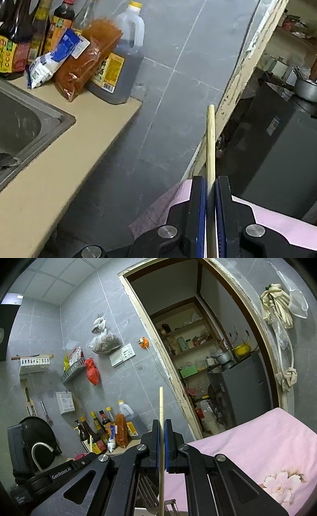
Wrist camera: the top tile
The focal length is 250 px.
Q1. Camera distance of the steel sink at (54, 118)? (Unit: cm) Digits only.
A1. 45.9

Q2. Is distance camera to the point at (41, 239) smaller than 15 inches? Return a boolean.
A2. true

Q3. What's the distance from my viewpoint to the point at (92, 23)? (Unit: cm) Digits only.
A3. 58.9

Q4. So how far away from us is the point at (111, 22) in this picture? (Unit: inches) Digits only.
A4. 22.1

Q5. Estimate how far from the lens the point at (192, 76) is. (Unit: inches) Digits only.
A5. 25.4

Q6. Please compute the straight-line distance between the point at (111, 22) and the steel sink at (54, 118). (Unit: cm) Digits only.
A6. 27.4

